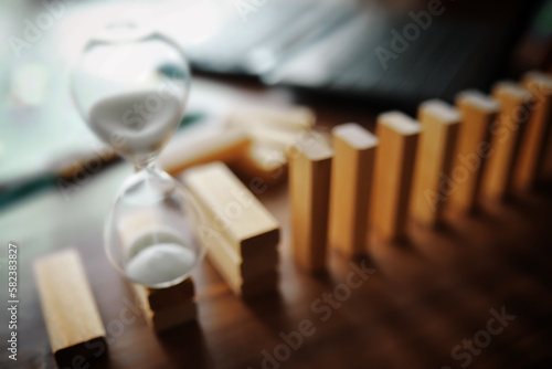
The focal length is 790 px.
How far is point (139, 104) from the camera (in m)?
0.304
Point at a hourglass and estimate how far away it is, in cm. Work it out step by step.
Pixel: (138, 132)
Endpoints: (123, 25), (162, 286)
Size in pixels = √((162 − 123)² + (286 − 25)²) = 264 px
Physical size ≈ 10.5 cm
Depth = focal length × physical size / size in pixels = 790 × 10.5 / 264 = 31.4 cm
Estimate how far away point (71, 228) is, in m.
0.405
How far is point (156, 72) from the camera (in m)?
0.313
